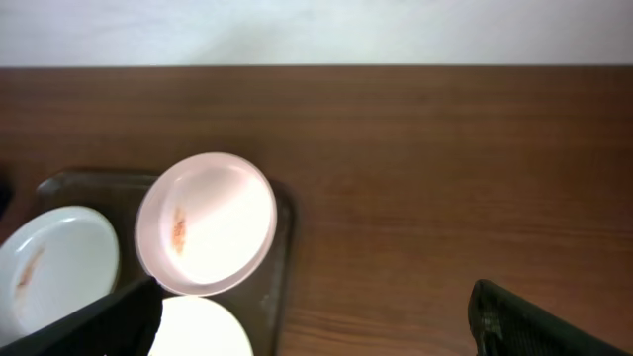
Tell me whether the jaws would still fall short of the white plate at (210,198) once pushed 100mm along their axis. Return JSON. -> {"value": true}
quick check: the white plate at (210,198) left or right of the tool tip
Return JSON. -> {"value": "left"}
